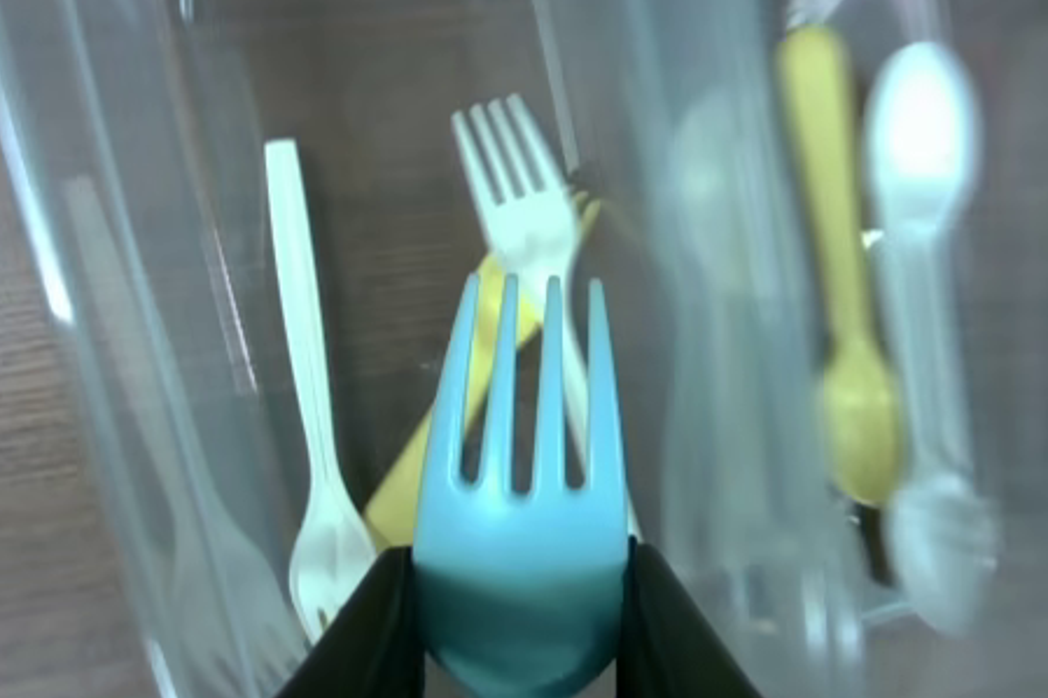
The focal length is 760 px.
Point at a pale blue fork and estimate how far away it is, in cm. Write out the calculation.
Position in the image: (521, 554)
Opposite edges: (421, 504), (626, 504)
Apparent size = 626 − 421 = 205 px
True size ≈ 2.4 cm
Depth = focal length × true size / apparent size = 760 × 2.4 / 205 = 8.9 cm
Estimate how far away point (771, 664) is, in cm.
27.5
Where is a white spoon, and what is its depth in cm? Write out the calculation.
Position in the image: (941, 535)
Opposite edges: (918, 43), (947, 630)
Apparent size = √((947 − 918)² + (630 − 43)²) = 588 px
True size ≈ 21.7 cm
Depth = focal length × true size / apparent size = 760 × 21.7 / 588 = 28.0 cm
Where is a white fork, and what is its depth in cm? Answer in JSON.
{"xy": [516, 183], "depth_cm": 24.0}
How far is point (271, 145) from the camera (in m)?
0.228
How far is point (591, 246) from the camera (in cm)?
24.8
